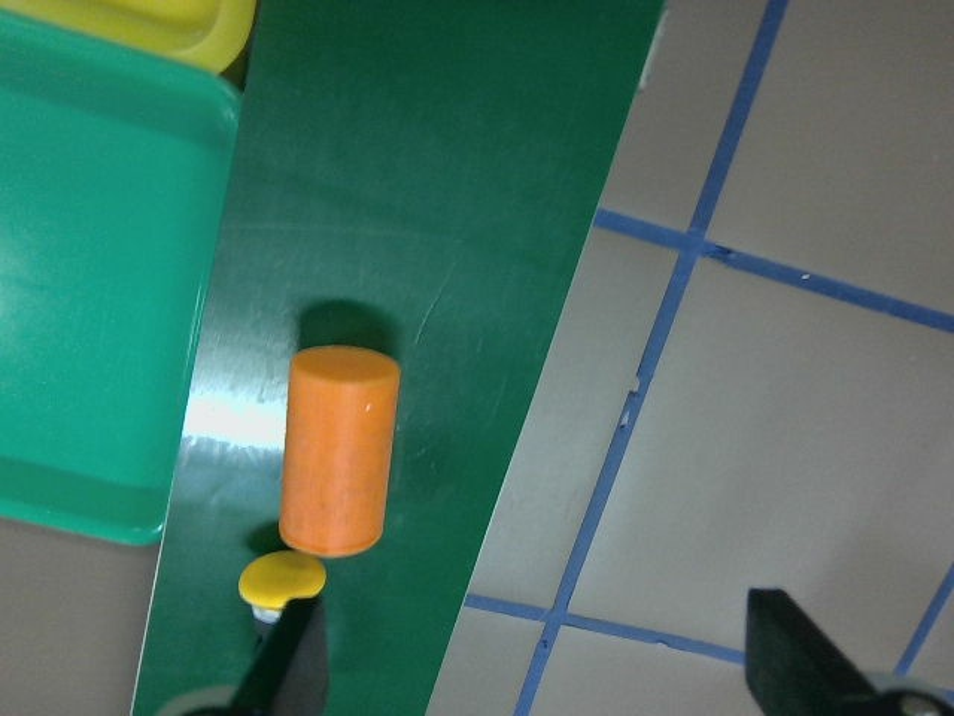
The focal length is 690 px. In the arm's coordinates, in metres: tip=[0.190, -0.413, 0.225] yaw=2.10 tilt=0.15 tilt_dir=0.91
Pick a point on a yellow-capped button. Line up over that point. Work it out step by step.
Yellow-capped button: at (279, 578)
Spot straight below the gripper: (488, 403)
Gap right in the picture ≈ -0.101 m
Gap up in the picture ≈ -0.079 m
Picture right, in the arm's axes = (cos(yaw), sin(yaw)) = (cos(2.10), sin(2.10)) = (-0.505, 0.863)
Picture up, in the arm's axes = (-sin(yaw), cos(yaw)) = (-0.863, -0.505)
Move = gap right × picture right + gap up × picture up = -0.101 × (-0.505, 0.863) + (-0.079) × (-0.863, -0.505) = (0.119, -0.047) m
New position = tip + move = (0.190, -0.413) + (0.119, -0.047) = (0.309, -0.460) m
Length of the move = √(0.119² + (-0.047)²) = 0.128 m
Lined up before moving (within 0.02 m)? 0.128 ≥ 0.02, so no
